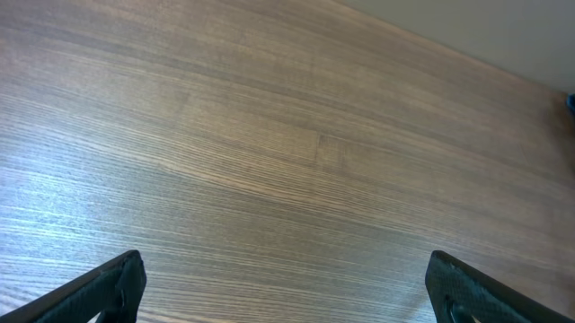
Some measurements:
pixel column 367, row 230 range from camera = 326 millimeters
pixel column 555, row 231 range from camera = 417 millimeters
pixel column 20, row 80 range from camera = 282 millimeters
pixel column 201, row 266 range from camera = 261 millimeters
pixel column 65, row 67 range from camera = 301 millimeters
pixel column 508, row 292 range from camera = 66 millimeters
pixel column 172, row 209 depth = 274 millimeters
distance from pixel column 201, row 266 to pixel column 367, row 230 = 179 millimeters
